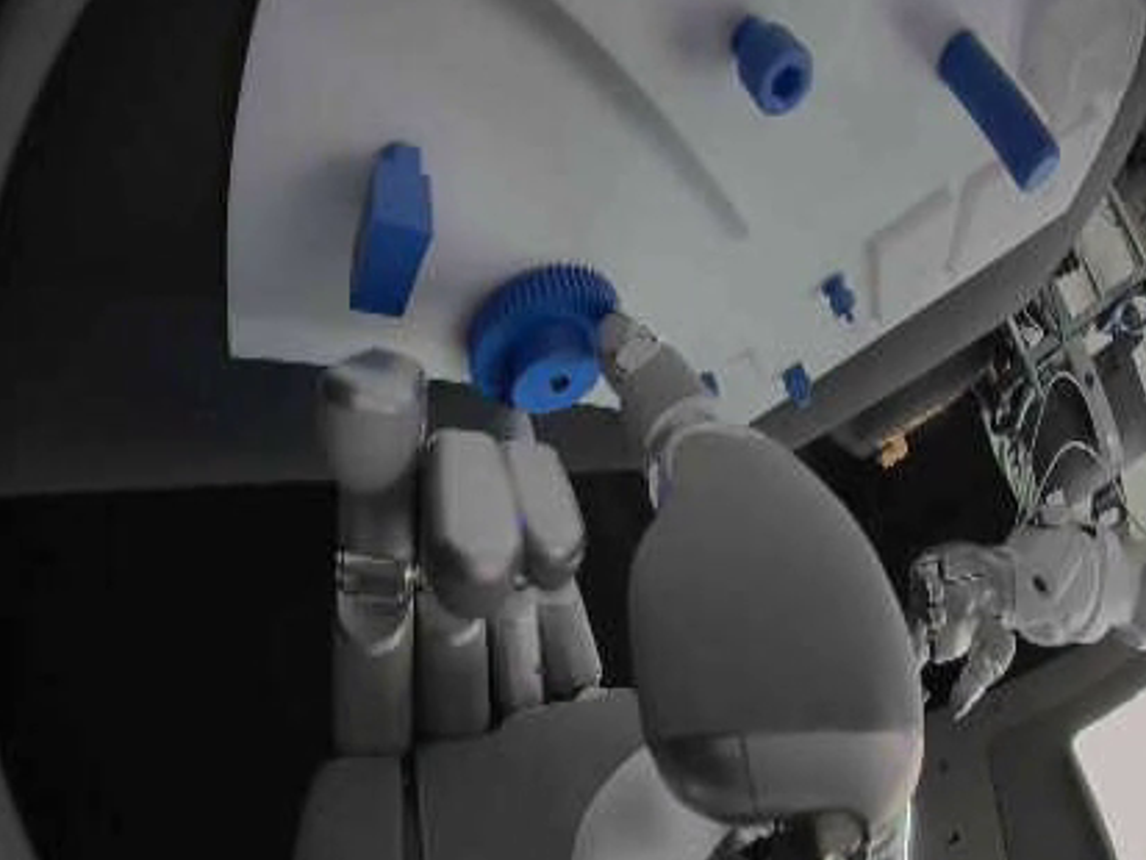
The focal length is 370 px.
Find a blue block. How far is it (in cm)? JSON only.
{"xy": [392, 223], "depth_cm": 5.4}
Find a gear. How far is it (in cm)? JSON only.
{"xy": [539, 334], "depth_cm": 11.6}
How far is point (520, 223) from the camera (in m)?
0.094
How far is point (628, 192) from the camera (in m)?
0.096
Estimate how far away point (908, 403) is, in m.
1.118
